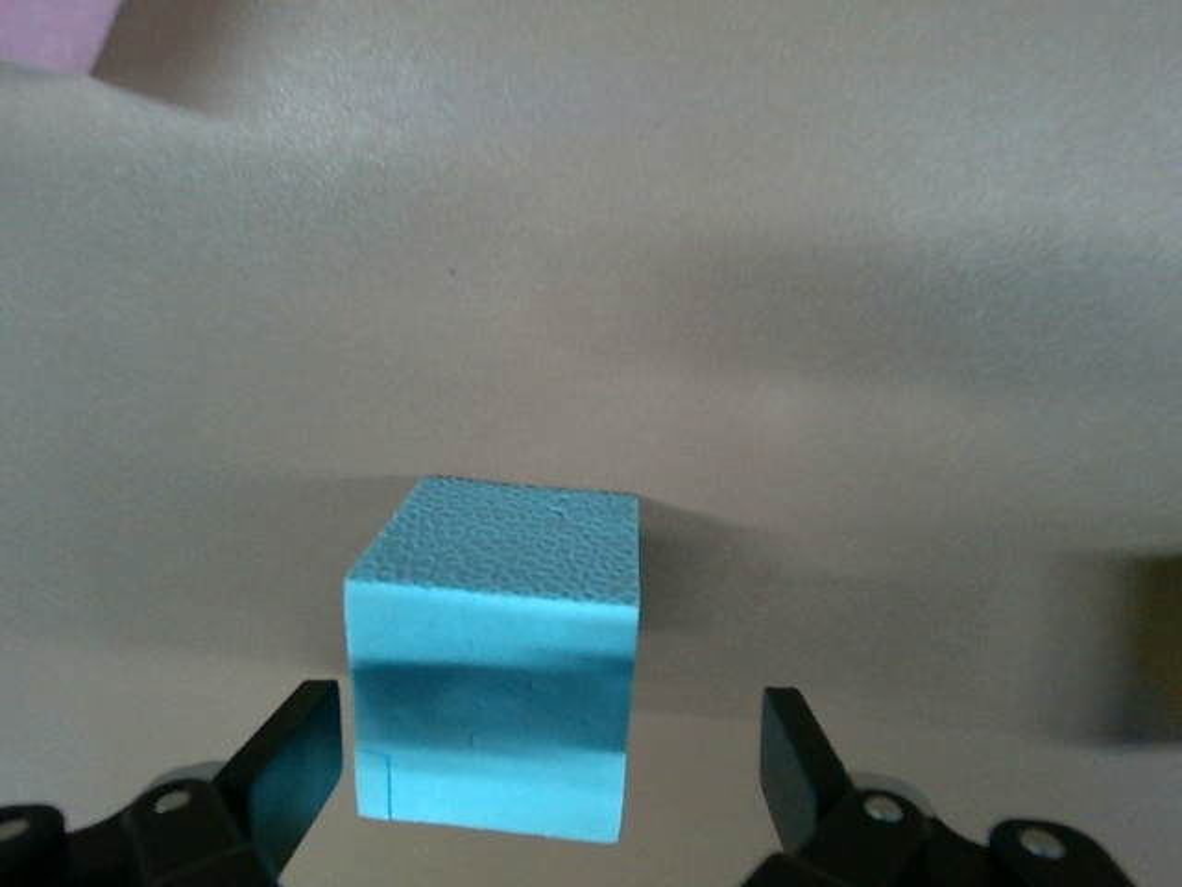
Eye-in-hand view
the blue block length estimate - 8.0cm.
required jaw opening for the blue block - 5.6cm.
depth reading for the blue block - 13.6cm.
